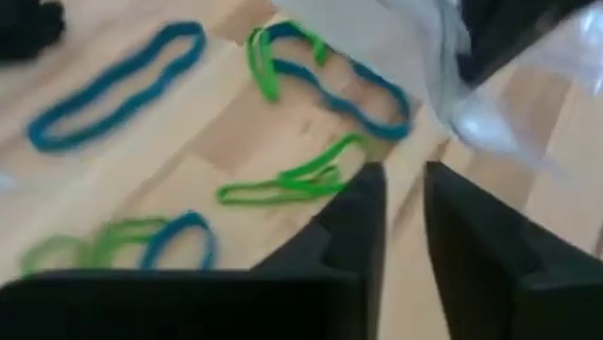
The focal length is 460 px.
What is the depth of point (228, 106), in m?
0.357
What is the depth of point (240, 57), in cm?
39.5
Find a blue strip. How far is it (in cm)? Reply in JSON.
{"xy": [183, 28], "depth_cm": 41.1}
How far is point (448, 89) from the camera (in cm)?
15.2
